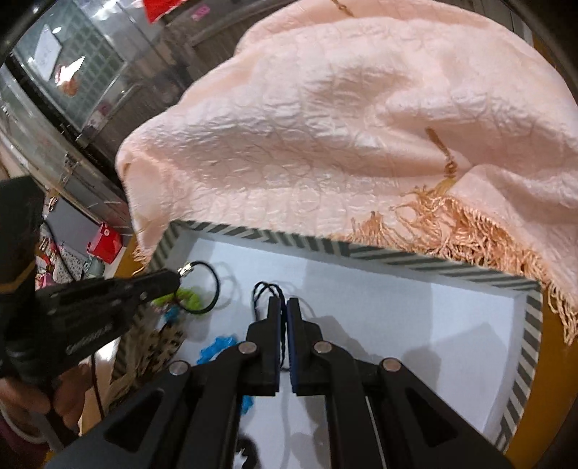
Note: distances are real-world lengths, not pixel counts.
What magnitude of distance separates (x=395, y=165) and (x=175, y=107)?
23.0 cm

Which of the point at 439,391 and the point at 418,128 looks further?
the point at 418,128

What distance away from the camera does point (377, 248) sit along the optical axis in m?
0.122

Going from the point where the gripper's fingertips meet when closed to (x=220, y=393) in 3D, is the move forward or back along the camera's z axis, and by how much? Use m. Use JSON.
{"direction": "back", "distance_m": 0.075}

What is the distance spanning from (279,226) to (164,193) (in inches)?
6.32

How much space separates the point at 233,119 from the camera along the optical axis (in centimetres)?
15.4

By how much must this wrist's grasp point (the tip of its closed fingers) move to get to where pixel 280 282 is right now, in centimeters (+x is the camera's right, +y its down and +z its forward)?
(0.0, -0.7, 4.7)

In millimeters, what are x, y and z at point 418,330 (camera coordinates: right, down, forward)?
(93, 56, 119)

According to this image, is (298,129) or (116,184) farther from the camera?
(116,184)

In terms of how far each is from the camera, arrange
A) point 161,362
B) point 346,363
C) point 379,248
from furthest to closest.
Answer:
1. point 161,362
2. point 379,248
3. point 346,363

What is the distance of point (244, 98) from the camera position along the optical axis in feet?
0.483

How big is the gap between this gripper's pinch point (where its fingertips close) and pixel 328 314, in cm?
4.1

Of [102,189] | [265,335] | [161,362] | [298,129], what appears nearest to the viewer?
[265,335]

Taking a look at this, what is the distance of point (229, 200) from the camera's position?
25.5cm

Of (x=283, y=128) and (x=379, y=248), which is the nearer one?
(x=379, y=248)

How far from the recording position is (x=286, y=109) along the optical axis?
0.137m

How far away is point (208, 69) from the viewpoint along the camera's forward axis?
383 millimetres

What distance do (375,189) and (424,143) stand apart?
64 mm

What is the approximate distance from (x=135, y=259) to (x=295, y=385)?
33.3 cm

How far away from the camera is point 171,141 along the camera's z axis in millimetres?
202

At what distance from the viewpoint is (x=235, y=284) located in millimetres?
192

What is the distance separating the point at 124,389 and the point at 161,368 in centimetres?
5.0

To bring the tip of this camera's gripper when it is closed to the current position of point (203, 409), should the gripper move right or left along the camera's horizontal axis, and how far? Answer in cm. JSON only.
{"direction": "left", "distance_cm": 2.2}

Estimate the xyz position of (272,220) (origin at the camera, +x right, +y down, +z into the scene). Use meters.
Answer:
(-0.006, -0.025, 0.214)

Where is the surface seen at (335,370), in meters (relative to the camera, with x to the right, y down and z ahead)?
(0.019, 0.041, 0.064)

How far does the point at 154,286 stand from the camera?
148mm

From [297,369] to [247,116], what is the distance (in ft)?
0.550
